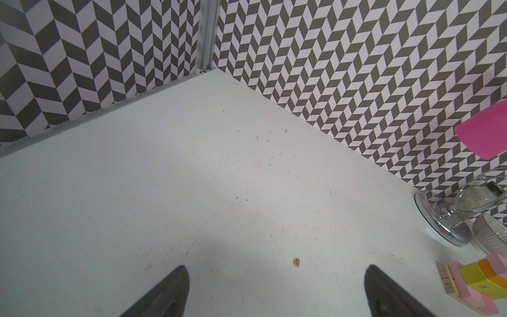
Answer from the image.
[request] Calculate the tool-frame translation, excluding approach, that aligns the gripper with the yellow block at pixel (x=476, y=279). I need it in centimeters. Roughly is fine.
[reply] right by 34 centimeters and down by 19 centimeters
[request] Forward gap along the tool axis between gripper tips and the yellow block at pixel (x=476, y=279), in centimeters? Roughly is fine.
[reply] 13 centimeters
